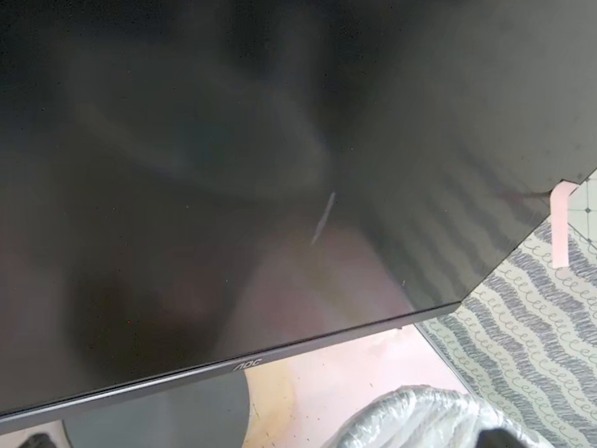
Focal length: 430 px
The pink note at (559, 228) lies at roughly 41.7 centimeters from the camera.
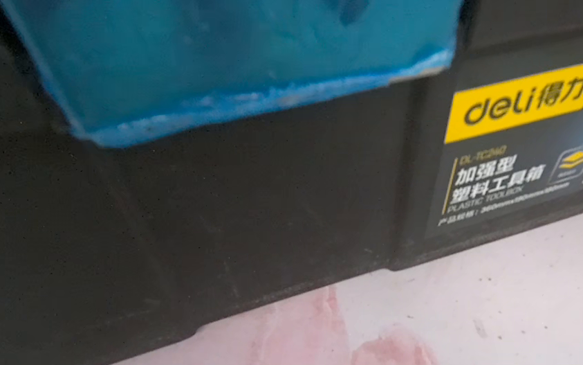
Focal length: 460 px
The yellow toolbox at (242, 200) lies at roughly 12.2 centimeters from the camera.
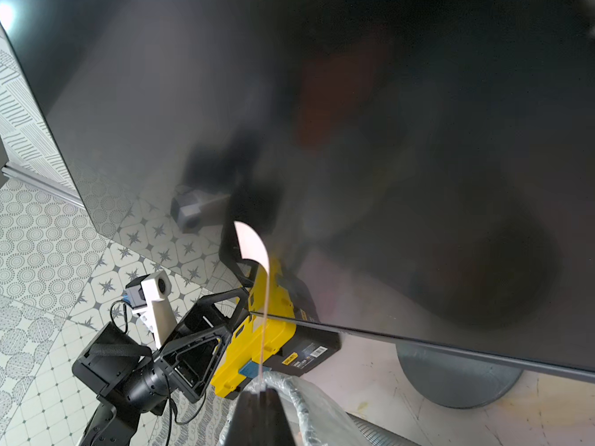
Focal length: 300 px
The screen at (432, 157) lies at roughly 9.9 centimeters from the camera.
